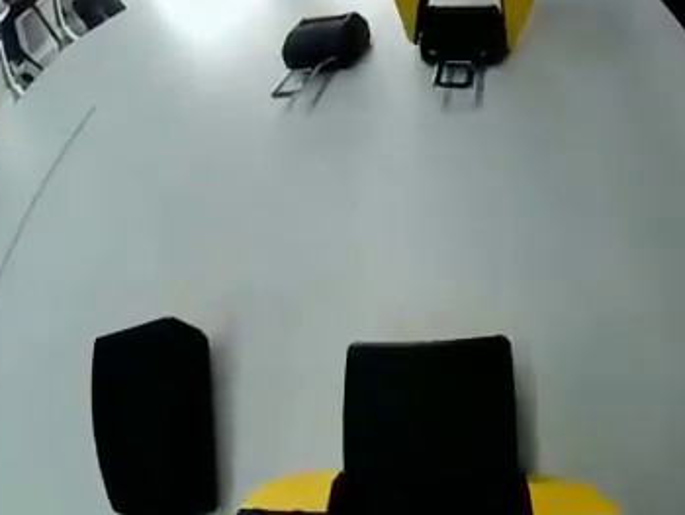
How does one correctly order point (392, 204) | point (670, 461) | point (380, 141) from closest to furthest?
point (670, 461)
point (392, 204)
point (380, 141)

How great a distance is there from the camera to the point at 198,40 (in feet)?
1.23

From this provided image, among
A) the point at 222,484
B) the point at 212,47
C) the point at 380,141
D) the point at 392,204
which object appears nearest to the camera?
the point at 222,484

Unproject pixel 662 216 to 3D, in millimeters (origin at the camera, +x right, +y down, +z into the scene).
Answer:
(144, -21, 148)

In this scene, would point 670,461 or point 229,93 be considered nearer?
point 670,461

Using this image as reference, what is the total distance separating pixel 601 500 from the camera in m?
0.07

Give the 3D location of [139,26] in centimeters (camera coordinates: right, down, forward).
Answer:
(-32.6, -34.5, 50.8)

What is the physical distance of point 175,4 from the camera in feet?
1.67

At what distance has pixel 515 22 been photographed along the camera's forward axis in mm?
205

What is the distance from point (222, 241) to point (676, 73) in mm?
304

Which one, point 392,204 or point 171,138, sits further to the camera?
point 171,138

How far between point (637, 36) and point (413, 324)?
276 mm

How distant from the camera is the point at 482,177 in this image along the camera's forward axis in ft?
0.61

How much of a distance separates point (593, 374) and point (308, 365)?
110 millimetres

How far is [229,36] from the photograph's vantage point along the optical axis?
35.4 cm

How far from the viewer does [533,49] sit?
0.23m

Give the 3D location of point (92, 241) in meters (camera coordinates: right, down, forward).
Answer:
(-0.174, -0.013, 0.249)

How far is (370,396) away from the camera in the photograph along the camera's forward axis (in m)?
0.11

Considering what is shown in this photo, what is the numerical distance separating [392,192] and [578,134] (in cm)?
10.3

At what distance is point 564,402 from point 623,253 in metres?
0.07

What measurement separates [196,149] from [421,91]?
149 millimetres

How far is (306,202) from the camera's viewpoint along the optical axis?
206 millimetres

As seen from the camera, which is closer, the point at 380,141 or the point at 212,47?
the point at 380,141
